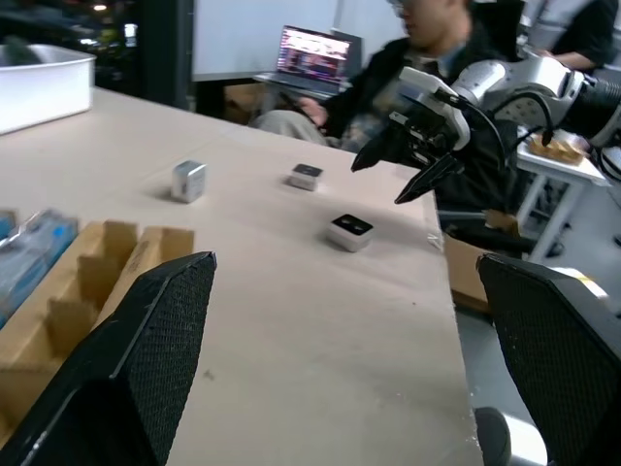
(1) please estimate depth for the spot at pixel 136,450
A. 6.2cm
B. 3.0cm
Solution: A
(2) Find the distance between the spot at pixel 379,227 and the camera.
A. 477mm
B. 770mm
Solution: A
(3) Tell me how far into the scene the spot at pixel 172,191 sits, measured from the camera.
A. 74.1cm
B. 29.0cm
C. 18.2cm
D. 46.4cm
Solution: D
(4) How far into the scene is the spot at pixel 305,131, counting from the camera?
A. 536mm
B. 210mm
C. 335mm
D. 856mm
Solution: D
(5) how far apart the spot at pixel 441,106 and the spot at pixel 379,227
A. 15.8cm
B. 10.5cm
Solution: A
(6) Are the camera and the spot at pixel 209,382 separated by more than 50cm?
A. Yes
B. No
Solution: B
